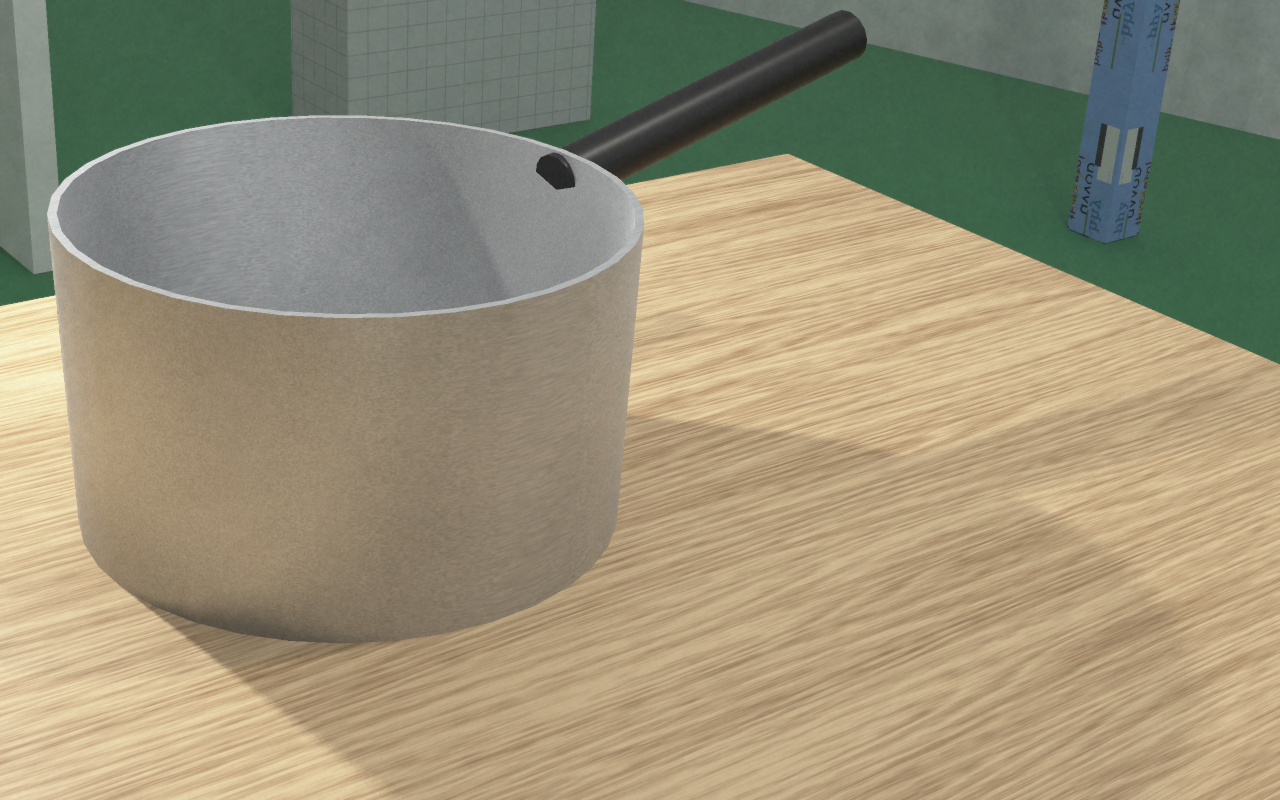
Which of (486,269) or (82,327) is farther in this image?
(486,269)

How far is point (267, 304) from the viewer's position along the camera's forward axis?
77.3cm

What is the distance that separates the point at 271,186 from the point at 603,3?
3702 mm

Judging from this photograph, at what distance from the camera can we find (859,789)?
1.885 feet

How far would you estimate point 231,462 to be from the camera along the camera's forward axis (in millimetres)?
602

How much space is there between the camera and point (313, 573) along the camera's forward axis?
61.7 cm

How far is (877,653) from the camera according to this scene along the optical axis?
2.108ft

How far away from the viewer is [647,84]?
3805mm

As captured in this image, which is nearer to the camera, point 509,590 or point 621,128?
point 509,590

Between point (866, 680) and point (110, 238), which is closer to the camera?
point (866, 680)

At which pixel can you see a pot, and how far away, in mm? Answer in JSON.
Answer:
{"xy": [367, 414], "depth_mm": 593}

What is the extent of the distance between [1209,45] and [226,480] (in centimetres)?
344.3

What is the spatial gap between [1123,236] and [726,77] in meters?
2.489

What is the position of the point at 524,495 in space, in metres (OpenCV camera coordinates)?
(-0.037, 0.031, 0.632)

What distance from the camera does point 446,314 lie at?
58.5cm

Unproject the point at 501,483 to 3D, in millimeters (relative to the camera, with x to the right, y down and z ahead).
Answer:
(-44, 27, 623)

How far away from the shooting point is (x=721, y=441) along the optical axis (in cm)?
77.8
